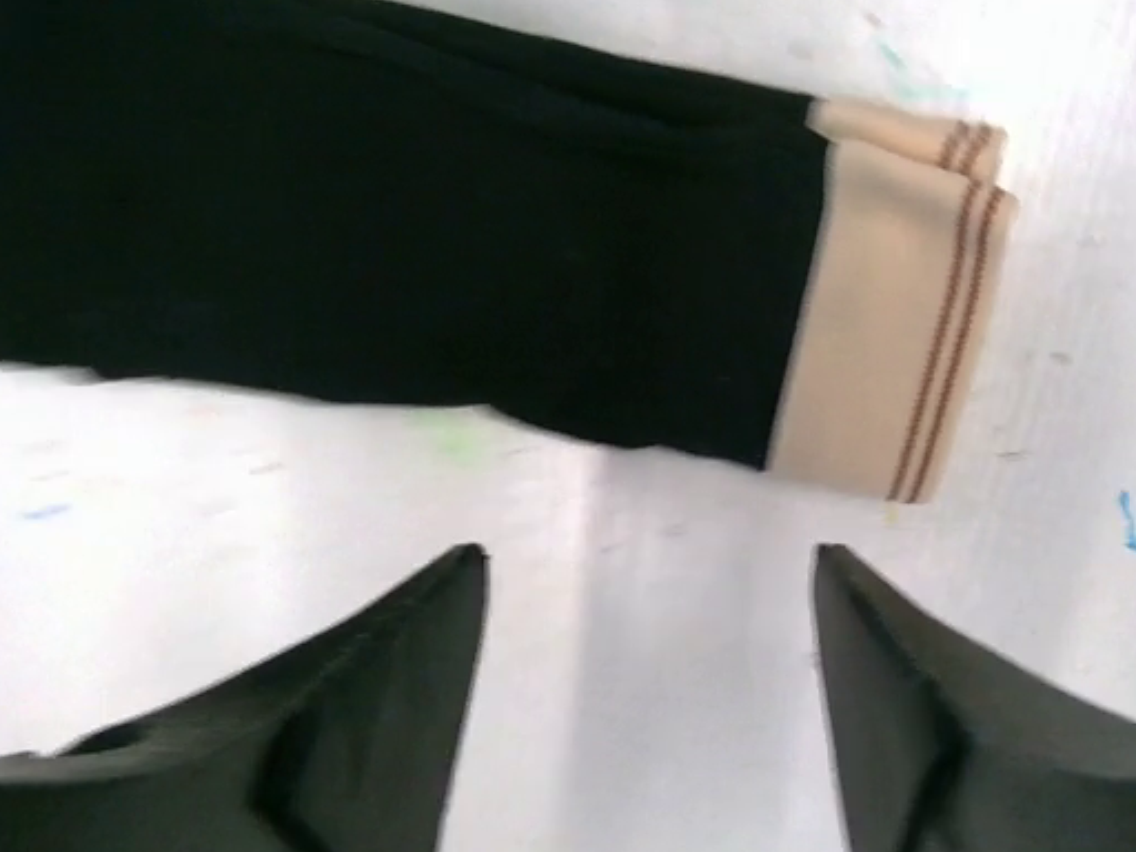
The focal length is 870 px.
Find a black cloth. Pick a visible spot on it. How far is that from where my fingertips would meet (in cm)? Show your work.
Where the fingertips would meet: at (652, 554), depth ≈ 14.8 cm
Black cloth: at (258, 183), depth ≈ 19.6 cm
Forward = object depth - fingertip depth = 19.6 - 14.8 = 4.8 cm
Right of the fingertips ≈ -9.3 cm
Down from the fingertips ≈ -7.6 cm
Total distance = sqrt(forward^2 + right^2 + down^2) = sqrt(4.8^2 + (-9.3)^2 + (-7.6)^2) = 12.9 cm
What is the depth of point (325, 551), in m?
0.223
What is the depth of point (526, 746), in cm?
22.9
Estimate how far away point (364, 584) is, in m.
0.224
